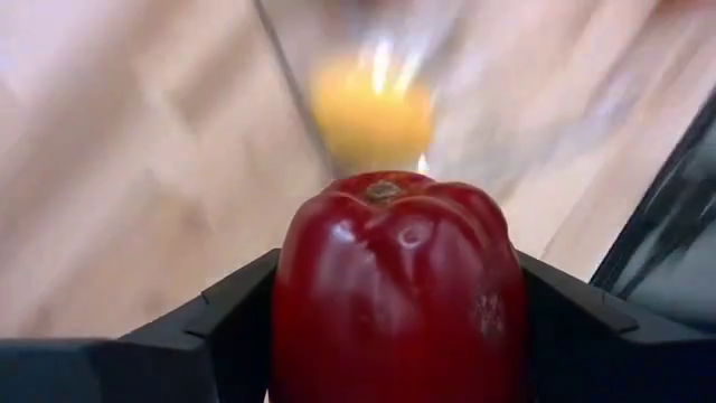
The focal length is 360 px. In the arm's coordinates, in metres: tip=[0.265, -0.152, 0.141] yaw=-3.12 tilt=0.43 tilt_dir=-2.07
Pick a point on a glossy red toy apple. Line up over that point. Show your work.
Glossy red toy apple: pixel (398, 293)
Going straight down, the gripper lands at: (393, 267)
Error right in the picture ≈ -0.012 m
Error up in the picture ≈ 0.001 m
Picture right, in the arm's axes = (cos(yaw), sin(yaw)) = (cos(-3.12), sin(-3.12)) = (-1.000, -0.022)
Picture up, in the arm's axes = (-sin(yaw), cos(yaw)) = (0.022, -1.000)
Move = error right × picture right + error up × picture up = -0.012 × (-1.000, -0.022) + 0.001 × (0.022, -1.000) = (0.012, -0.001) m
Goal = tip + move = (0.265, -0.152) + (0.012, -0.001) = (0.277, -0.153) m
Length of the move = √(0.012² + (-0.001)²) = 0.012 m
Already lined up (within 0.02 m)? 0.012 < 0.02, so yes
